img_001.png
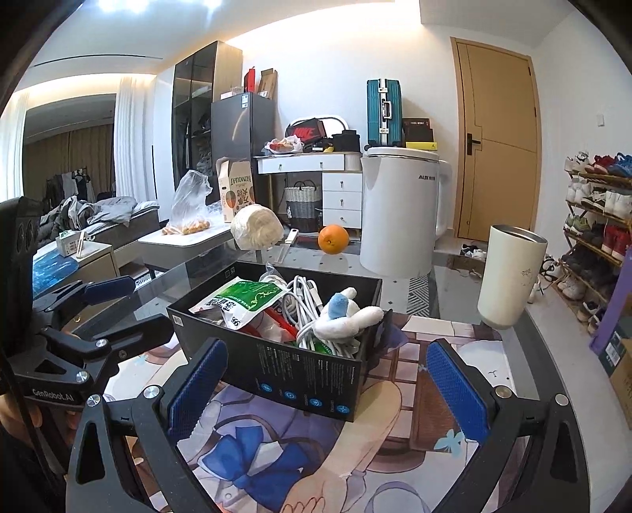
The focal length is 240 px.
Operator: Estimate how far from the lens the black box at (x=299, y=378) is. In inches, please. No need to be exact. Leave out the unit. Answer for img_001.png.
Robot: 6
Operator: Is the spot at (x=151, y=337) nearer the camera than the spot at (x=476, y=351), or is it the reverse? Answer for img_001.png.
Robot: spot at (x=151, y=337)
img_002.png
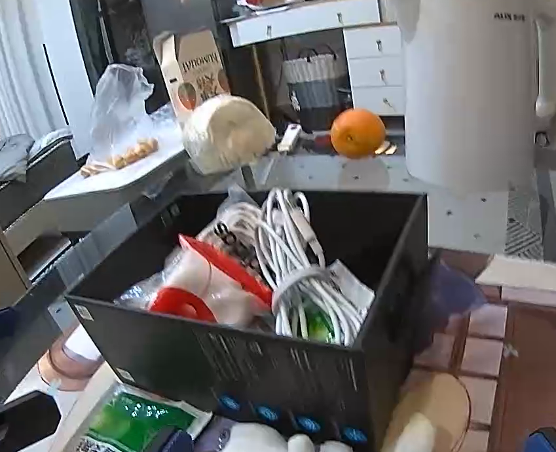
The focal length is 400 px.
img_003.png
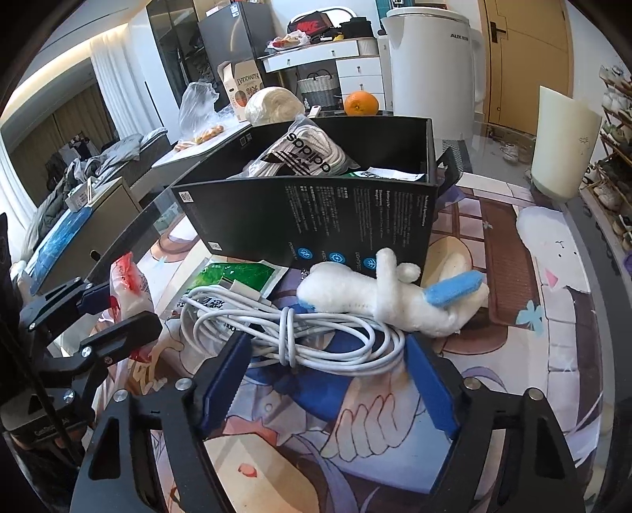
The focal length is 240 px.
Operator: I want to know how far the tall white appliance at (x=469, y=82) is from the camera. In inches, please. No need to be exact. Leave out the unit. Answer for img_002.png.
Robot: 13
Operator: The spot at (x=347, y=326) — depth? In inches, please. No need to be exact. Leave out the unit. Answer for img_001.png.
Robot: 6
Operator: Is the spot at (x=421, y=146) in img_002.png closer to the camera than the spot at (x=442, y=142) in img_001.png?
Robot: Yes
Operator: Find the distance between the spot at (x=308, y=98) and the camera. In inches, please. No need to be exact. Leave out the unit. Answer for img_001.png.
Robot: 81
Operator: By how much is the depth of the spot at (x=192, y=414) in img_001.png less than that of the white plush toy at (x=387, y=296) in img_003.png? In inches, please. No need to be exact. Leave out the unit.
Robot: 2
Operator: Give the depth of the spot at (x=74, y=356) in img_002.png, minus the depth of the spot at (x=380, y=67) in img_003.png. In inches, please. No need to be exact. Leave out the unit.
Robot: -39
